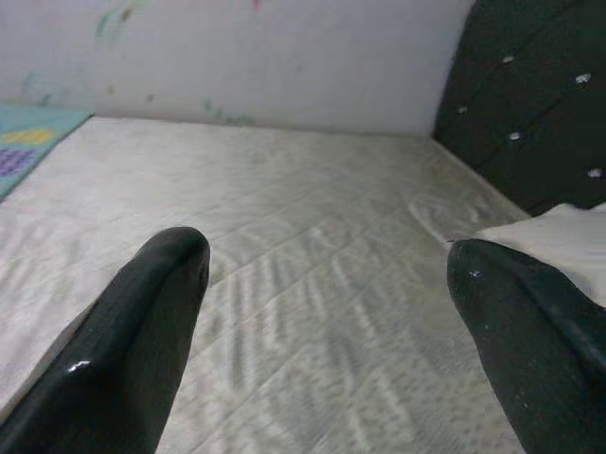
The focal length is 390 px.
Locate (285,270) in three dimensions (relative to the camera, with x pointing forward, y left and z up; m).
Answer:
(0.686, 0.044, -0.078)

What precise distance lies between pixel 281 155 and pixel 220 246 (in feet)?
1.553

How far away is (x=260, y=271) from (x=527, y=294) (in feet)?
2.027

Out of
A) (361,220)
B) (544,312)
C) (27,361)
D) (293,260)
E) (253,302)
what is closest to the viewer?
(544,312)

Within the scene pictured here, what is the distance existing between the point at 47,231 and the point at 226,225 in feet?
1.041

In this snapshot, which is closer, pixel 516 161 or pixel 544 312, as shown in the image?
pixel 544 312

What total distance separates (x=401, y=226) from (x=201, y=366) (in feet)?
1.780

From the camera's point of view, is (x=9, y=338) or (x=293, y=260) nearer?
(x=9, y=338)

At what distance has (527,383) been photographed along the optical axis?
70 mm

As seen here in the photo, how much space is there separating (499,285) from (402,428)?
1.500 feet

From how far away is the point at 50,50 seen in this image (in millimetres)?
1089

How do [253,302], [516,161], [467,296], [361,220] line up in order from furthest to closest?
[516,161], [361,220], [253,302], [467,296]

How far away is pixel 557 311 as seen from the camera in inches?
2.54

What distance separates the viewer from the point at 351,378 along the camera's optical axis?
514 millimetres

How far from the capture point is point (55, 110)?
1139mm

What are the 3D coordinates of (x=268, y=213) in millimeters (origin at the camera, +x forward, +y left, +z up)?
(837, 90, 28)

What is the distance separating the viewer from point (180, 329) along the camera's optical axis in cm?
8.2

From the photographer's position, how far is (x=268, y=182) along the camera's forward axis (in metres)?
0.961

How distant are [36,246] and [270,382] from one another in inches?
18.60

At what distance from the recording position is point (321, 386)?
49.7 centimetres

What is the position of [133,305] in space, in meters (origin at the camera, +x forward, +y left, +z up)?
(0.066, 0.030, -0.014)

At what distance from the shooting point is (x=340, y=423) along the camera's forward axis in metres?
0.459

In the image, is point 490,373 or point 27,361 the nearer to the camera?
point 490,373
